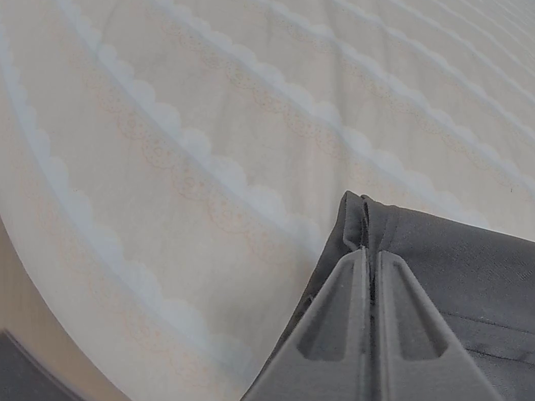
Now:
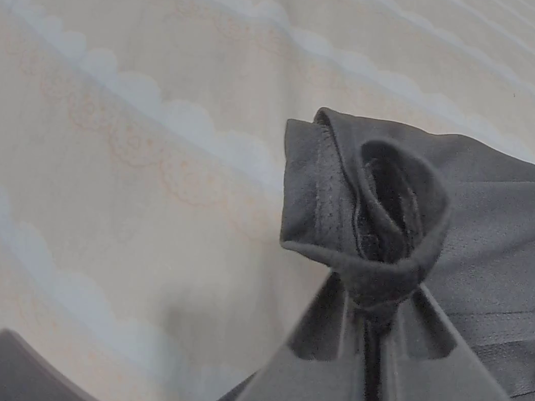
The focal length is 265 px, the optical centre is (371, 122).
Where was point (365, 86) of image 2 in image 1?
[392, 183]
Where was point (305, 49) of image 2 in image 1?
[352, 148]
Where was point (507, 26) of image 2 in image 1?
[521, 116]
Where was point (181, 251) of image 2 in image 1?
[260, 293]
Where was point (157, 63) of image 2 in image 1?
[242, 151]
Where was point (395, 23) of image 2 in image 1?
[423, 122]
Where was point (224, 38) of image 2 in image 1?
[293, 134]
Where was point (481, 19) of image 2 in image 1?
[499, 111]
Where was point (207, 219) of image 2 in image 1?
[279, 274]
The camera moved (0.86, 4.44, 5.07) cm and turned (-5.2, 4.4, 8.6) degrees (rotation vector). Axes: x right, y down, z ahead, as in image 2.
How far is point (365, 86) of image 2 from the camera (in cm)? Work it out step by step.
In image 1: (392, 183)
Lens distortion: small
Corrected for the turn = (392, 183) rotated by (5.2, -4.4, -8.6) degrees = (378, 156)
Shift in y = 156 - 86 = 70 px
Pixels from centre = 156 - 122 = 34 px
Depth = (focal length * move down - pixels from centre * move ahead) / shift = (265 * 4.44 - 34 * 5.07) / 70 = (1176.6 - 172.38) / 70 = 1004.22 / 70 = 14.3 cm
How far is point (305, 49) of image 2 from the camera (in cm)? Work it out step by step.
In image 1: (352, 148)
Lens distortion: small
Corrected for the turn = (352, 148) rotated by (5.2, -4.4, -8.6) degrees = (334, 128)
Shift in y = 128 - 49 = 79 px
Pixels from centre = 128 - 122 = 6 px
Depth = (focal length * move down - pixels from centre * move ahead) / shift = (265 * 4.44 - 6 * 5.07) / 79 = (1176.6 - 30.42) / 79 = 1146.18 / 79 = 14.5 cm
